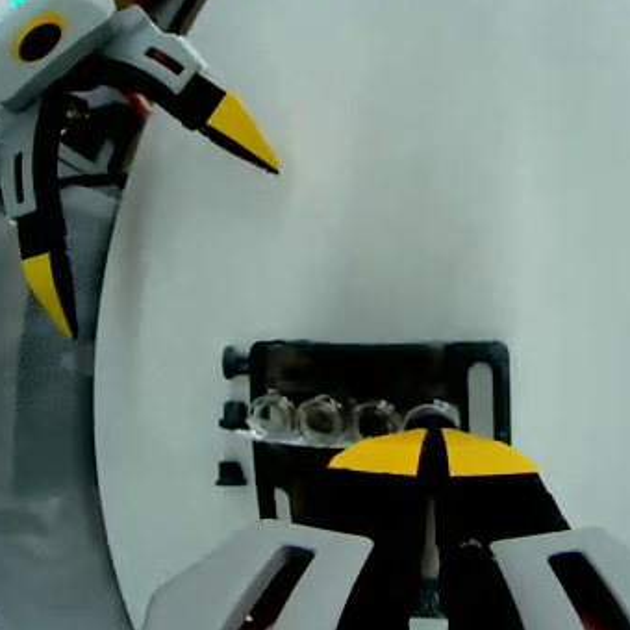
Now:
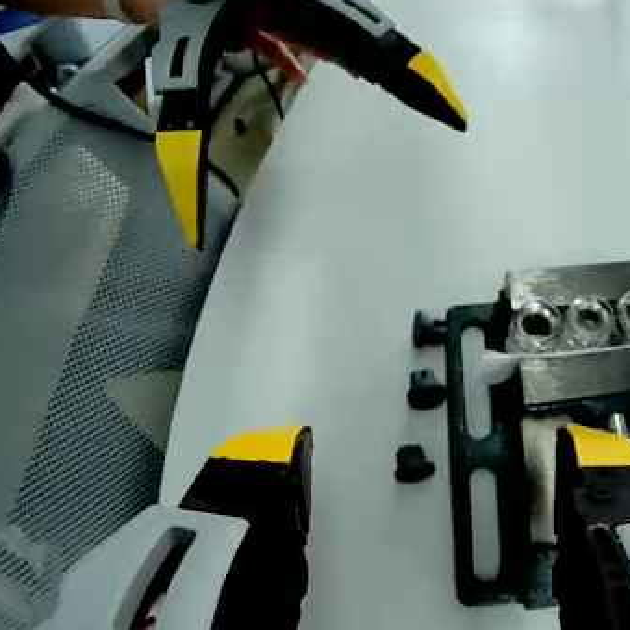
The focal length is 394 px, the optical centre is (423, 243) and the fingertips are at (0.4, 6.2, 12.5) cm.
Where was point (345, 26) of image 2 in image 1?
[150, 83]
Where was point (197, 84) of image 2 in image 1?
[36, 206]
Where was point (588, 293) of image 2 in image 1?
[334, 388]
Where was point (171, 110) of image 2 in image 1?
[25, 232]
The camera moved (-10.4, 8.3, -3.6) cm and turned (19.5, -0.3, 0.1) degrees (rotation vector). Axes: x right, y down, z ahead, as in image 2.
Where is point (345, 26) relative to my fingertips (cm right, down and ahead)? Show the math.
In image 1: (150, 83)
Lens distortion: too large to triangulate
Depth ≈ 18.9 cm
Right of the camera ≈ -4.3 cm
Down from the camera ≈ -11.9 cm
Offset = (right, down, depth) − fingertips = (-4.3, -11.9, 18.9) − (0.4, 6.2, 12.5) = (-4.7, -18.1, 6.4) cm
Between the fingers? no
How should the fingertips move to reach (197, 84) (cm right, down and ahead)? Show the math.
In image 1: (36, 206)
Lens distortion: large, but it mostly cancels out here
Corrected for the turn = (36, 206) rotated by (-19.5, 0.3, -0.1) degrees = (30, 343)
Parallax in y = 343 − 84 = 259 px
Pixels from centre = 343 − 243 = 100 px
Depth = (focal length × move down − pixels from centre × move ahead) ÷ parallax = (394 × 8.3 − 100 × (-3.6)) ÷ 259 = (3270.2 − (-360)) ÷ 259 = 3630.2 ÷ 259 = 14.0 cm
Right of the camera ≈ -9.8 cm
Down from the camera ≈ -6.9 cm
Offset = (right, down, depth) − fingertips = (-9.8, -6.9, 14.0) − (0.4, 6.2, 12.5) = (-10.2, -13.1, 1.5) cm
Between the fingers? no
